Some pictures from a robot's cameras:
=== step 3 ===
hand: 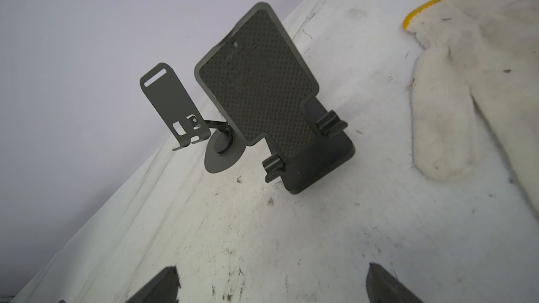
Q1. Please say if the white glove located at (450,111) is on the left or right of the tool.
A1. right

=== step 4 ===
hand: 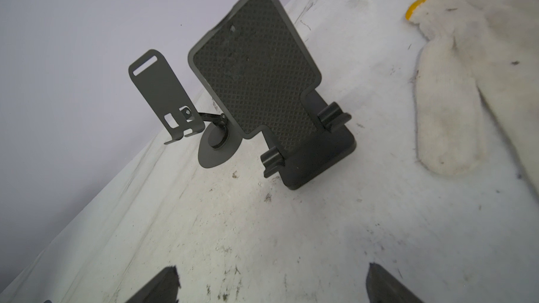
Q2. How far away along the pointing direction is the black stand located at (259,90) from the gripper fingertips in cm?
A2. 8.2

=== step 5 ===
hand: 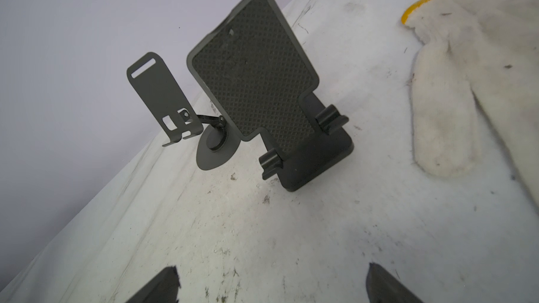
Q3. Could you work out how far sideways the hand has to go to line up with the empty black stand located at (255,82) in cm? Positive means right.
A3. -0.7

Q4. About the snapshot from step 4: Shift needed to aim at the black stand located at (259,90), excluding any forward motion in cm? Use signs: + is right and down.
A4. [-0.5, -6.6]

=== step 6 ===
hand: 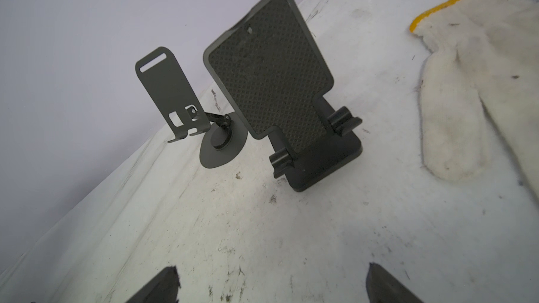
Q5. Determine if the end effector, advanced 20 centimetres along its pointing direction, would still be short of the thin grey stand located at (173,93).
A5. no

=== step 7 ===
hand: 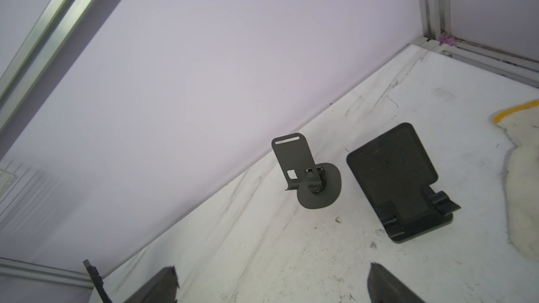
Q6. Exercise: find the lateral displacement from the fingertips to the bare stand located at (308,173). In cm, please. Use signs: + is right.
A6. 6.3

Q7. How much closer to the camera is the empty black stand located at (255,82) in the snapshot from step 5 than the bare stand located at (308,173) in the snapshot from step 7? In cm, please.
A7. 16.9

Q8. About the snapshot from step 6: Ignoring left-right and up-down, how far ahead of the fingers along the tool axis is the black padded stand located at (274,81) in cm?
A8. 8.4

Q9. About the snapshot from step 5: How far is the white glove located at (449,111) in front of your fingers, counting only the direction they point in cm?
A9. 7.2

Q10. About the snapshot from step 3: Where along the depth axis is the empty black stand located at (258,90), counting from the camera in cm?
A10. 14.5

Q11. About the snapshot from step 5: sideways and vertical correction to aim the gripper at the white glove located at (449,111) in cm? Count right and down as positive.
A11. [12.4, -5.4]

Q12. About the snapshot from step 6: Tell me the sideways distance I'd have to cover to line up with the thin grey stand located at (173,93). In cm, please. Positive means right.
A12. -9.8

